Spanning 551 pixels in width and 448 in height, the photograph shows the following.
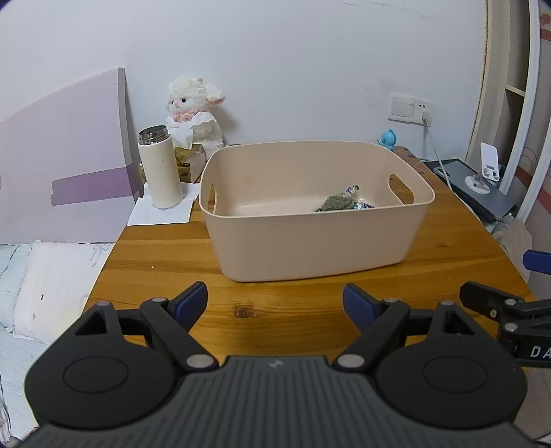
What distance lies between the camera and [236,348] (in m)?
0.261

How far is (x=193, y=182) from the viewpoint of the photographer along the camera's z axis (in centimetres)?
54.5

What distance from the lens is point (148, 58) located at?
1.793 ft

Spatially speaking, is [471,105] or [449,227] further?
[471,105]

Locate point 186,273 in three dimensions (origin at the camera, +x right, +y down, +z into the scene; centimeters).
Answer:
(-13.0, 7.0, 35.0)

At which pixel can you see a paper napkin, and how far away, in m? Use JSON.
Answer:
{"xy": [161, 212], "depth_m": 0.467}

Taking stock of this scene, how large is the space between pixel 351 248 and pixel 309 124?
20.98 inches

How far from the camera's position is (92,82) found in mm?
517

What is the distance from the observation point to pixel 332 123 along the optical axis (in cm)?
72.0

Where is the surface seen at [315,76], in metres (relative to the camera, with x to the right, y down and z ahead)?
(0.110, -0.415, 0.630)

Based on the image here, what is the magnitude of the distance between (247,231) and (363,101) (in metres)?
0.631

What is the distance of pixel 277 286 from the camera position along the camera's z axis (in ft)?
1.090

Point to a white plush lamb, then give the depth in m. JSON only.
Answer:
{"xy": [193, 110], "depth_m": 0.567}

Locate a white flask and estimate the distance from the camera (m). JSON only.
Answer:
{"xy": [159, 169], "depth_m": 0.425}

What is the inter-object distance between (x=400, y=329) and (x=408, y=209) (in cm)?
22.7

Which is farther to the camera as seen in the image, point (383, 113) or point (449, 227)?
point (383, 113)

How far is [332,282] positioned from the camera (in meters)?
0.335

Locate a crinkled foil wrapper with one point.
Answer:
(362,203)

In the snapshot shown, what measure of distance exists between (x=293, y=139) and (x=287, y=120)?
0.064m

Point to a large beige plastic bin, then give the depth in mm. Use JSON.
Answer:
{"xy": [310, 241], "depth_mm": 280}

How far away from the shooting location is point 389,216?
272 millimetres

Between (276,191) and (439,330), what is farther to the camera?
(276,191)
